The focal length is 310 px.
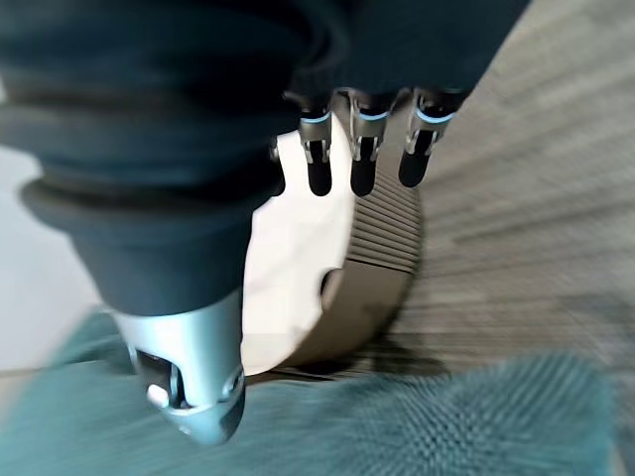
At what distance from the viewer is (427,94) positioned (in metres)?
0.104

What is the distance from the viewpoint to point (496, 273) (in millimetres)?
549

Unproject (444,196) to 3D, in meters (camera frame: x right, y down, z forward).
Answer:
(0.282, -0.110, 0.632)

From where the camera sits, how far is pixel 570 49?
52.7cm

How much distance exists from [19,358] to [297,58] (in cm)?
82.6

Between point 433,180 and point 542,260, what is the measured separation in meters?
0.246

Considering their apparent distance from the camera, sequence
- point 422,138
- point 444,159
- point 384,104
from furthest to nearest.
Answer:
point 444,159, point 422,138, point 384,104

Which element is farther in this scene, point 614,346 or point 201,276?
point 614,346

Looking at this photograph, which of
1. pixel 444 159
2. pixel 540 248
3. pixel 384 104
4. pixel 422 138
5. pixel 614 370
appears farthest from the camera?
pixel 444 159

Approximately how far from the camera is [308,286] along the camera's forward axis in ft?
1.515

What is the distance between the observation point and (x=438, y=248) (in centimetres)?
62.3

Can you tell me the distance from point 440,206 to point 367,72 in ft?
2.034

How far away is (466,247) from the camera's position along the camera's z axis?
587 millimetres

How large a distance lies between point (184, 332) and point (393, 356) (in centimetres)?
64.7

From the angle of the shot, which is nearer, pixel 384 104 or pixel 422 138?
pixel 384 104

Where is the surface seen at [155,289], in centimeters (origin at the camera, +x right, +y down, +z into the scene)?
(-3.0, 0.7, 6.2)

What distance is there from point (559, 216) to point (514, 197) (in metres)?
0.073

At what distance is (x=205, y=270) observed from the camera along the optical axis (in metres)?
0.063

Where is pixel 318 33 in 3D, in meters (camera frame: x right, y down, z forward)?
(0.003, -0.039, 0.056)

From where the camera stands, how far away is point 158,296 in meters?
0.064

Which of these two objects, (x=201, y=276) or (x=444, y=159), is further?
(x=444, y=159)

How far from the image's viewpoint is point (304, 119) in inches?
4.42

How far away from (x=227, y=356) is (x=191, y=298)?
2.2 centimetres
